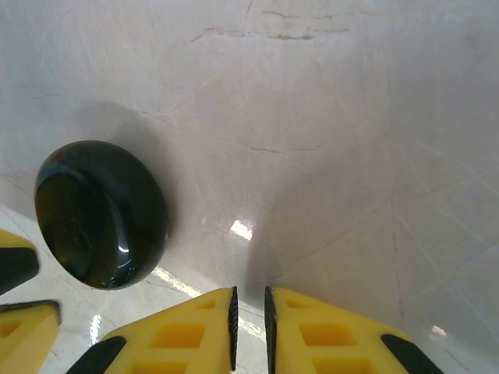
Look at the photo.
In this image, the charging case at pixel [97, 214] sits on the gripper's left.
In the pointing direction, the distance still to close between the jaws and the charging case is six millimetres.
